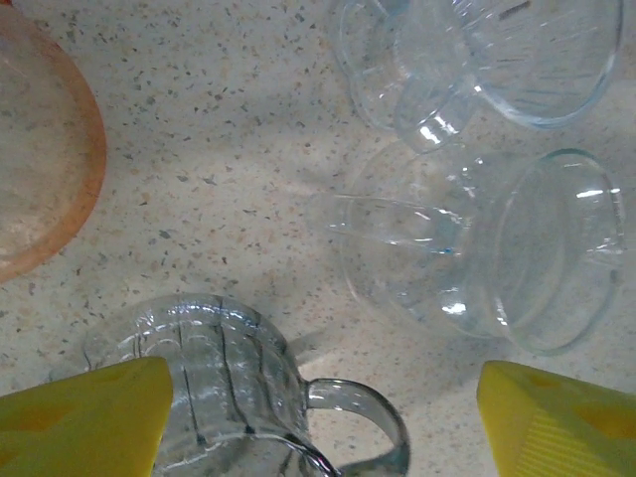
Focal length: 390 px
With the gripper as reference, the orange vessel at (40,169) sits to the left.
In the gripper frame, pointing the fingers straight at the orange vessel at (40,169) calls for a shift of 0.112 metres left and 0.028 metres up.
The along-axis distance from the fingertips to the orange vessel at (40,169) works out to 0.077 metres.
